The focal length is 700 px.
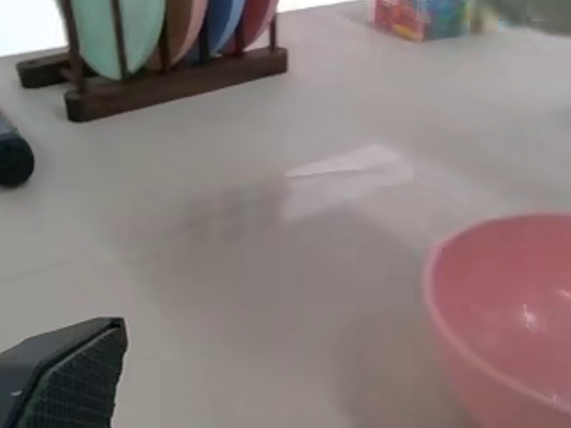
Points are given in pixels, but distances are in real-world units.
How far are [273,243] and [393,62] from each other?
1.175ft

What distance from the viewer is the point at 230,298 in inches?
14.01

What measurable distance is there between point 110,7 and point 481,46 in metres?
0.382

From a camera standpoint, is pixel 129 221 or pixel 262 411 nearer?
pixel 262 411

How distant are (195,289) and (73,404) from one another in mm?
284

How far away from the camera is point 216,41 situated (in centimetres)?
61.8

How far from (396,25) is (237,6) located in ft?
0.812

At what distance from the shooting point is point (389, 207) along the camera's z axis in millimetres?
437

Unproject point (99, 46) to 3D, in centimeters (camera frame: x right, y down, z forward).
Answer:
(-15.2, -13.6, 59.2)

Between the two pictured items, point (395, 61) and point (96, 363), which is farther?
point (395, 61)

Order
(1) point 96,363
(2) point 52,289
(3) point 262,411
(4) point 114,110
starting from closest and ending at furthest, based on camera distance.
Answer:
(1) point 96,363 < (3) point 262,411 < (2) point 52,289 < (4) point 114,110

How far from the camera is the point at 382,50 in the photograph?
73.8cm

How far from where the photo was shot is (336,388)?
0.957ft

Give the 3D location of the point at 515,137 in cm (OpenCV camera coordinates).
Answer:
(17.4, -5.7, 53.2)

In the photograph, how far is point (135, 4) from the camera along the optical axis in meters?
0.561

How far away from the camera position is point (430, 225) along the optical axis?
415 mm

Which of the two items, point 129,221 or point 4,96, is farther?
point 4,96

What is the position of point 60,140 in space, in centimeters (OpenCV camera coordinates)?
(-17.1, -5.5, 54.5)

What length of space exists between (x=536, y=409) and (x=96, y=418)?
0.166 m

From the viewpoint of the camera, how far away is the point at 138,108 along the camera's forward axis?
1.955 feet

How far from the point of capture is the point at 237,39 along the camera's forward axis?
0.640 meters

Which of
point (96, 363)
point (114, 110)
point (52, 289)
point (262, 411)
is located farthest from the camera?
point (114, 110)

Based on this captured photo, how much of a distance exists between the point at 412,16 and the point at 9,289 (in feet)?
1.763
